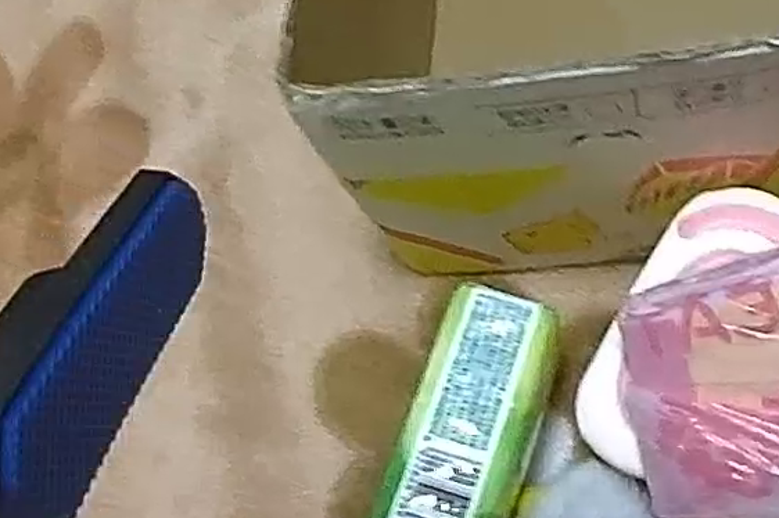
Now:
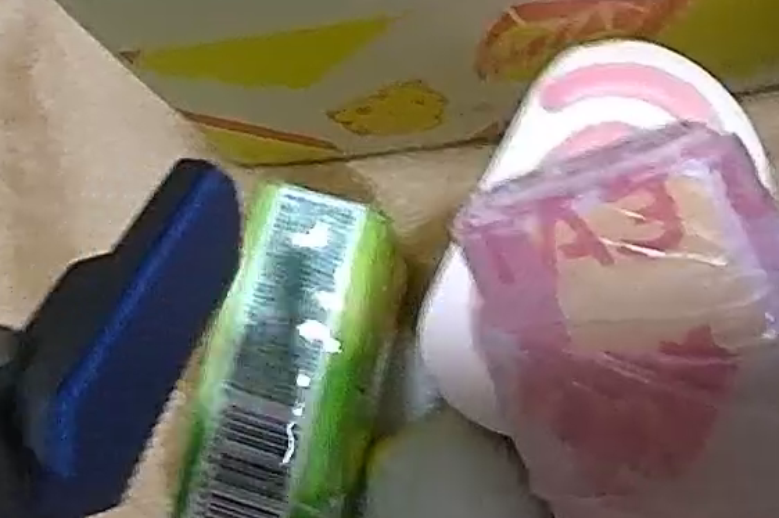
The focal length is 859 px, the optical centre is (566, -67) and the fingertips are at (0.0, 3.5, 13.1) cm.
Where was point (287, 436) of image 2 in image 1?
[470, 471]
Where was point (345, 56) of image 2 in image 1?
[526, 192]
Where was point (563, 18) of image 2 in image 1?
[696, 170]
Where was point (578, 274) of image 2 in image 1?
[706, 349]
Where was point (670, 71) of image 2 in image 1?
[773, 211]
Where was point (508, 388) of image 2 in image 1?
[647, 433]
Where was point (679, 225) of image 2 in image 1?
out of view
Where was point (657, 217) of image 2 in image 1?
[764, 310]
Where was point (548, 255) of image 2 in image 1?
[686, 335]
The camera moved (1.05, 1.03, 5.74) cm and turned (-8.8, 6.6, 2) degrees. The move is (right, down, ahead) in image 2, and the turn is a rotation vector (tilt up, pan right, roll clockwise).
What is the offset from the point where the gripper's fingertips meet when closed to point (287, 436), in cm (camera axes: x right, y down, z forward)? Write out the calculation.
Match in image 1: (470, 471)
Lens distortion: too large to triangulate
Estimated depth: about 12.4 cm
Right of the camera: about -4.8 cm
Down from the camera: about 8.7 cm
Offset = (right, down, depth) - fingertips = (-4.8, 8.7, 12.4) - (0.0, 3.5, 13.1) = (-4.8, 5.2, -0.7) cm
Would the fingertips close on that exact spot? no
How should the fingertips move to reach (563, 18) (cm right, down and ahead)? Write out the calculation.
Match in image 1: (696, 170)
Lens distortion: too large to triangulate
Estimated depth: about 16.4 cm
Right of the camera = (x - centre x) * depth / focal length = (563 - 566) * 16.4 / 859 = -0.1 cm
Down from the camera = (y - centre y) * depth / focal length = (18 - (-67)) * 16.4 / 859 = 1.6 cm
Offset = (right, down, depth) - fingertips = (-0.1, 1.6, 16.4) - (0.0, 3.5, 13.1) = (-0.1, -1.9, 3.3) cm
Would the fingertips close on that exact spot? no
